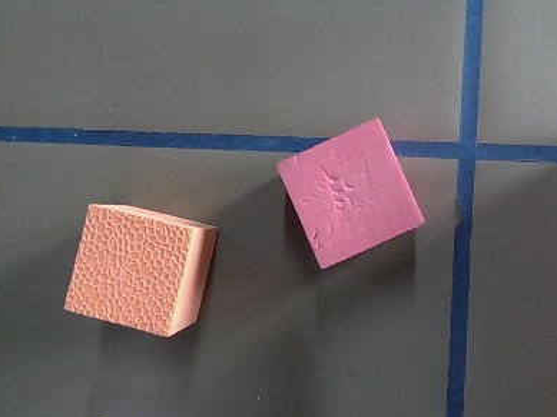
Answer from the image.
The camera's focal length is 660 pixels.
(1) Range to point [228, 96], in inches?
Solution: Estimated at 16.4 inches.
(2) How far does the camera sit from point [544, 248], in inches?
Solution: Depth: 15.4 inches.
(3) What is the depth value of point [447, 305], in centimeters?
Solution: Roughly 39.7 centimeters from the viewpoint.
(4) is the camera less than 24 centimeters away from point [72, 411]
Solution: No
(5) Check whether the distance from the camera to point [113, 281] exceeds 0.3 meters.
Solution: Yes
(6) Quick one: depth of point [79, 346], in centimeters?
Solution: 42.5 centimeters or so.
